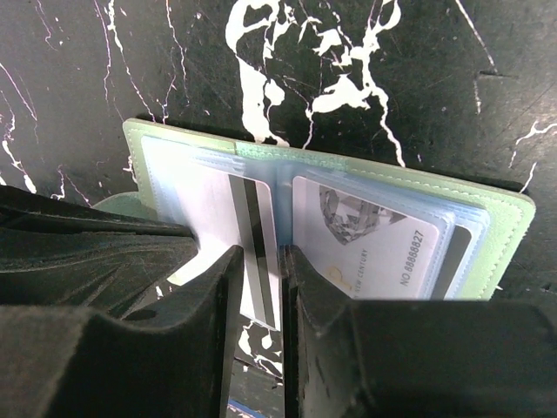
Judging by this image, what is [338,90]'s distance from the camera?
0.110 metres

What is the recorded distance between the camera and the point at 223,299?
3.58 inches

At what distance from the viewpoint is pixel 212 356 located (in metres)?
0.072

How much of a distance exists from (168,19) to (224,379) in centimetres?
11.9

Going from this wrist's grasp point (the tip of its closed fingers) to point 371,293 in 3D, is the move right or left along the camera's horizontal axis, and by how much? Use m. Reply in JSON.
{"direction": "right", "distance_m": 0.045}

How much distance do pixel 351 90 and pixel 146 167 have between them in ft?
0.331

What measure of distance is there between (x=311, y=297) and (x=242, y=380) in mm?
209

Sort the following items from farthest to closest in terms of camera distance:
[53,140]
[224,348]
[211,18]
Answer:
[53,140] → [211,18] → [224,348]

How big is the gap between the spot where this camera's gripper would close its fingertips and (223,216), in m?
0.023

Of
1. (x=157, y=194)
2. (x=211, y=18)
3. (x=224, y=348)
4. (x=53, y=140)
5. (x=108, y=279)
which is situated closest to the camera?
(x=224, y=348)

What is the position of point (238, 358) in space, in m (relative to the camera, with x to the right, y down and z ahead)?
(-0.028, 0.101, 0.237)

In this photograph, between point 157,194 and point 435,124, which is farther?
point 157,194

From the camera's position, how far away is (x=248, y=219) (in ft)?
0.482

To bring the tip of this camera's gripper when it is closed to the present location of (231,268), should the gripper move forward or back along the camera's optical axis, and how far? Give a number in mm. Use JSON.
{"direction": "back", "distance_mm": 38}

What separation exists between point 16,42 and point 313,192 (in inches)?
6.08

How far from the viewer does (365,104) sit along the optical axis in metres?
0.109

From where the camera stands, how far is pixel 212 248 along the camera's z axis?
167 millimetres

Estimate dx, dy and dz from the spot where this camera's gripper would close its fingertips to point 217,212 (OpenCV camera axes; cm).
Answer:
(-2.0, -1.7, 0.4)

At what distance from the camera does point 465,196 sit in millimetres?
107

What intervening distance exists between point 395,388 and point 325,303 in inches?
2.06

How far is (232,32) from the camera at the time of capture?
11.4 centimetres

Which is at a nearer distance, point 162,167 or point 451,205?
point 451,205

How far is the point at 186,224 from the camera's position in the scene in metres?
0.166

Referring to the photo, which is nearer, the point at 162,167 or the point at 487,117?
the point at 487,117

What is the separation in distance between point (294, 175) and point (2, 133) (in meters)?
0.190

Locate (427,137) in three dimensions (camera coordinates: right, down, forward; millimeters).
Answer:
(47, -24, 107)

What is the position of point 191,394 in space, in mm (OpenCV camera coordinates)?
(-16, 34, 63)
